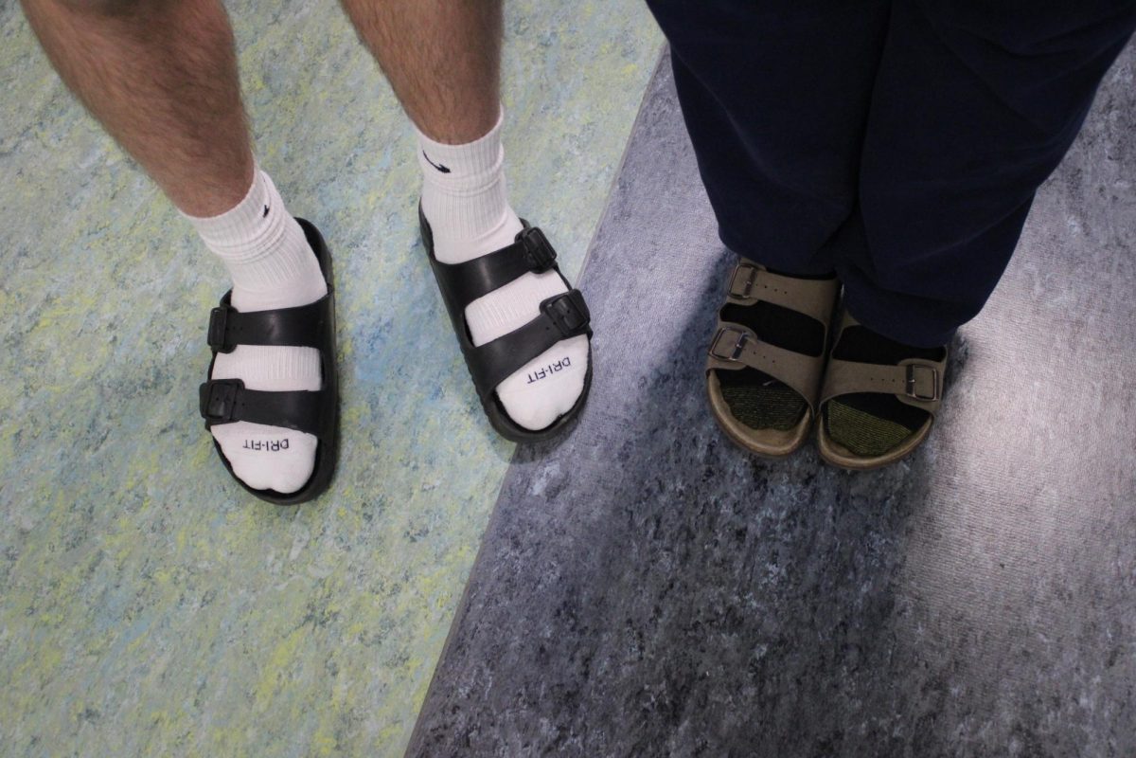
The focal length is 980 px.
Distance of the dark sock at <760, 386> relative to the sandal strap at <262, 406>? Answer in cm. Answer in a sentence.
It comes to 43.7 cm.
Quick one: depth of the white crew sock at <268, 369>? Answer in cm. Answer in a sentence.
It's 87.9 cm away.
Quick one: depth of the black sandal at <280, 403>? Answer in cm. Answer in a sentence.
It's 86.8 cm away.
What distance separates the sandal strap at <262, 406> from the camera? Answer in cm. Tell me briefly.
Depth: 86.6 cm.
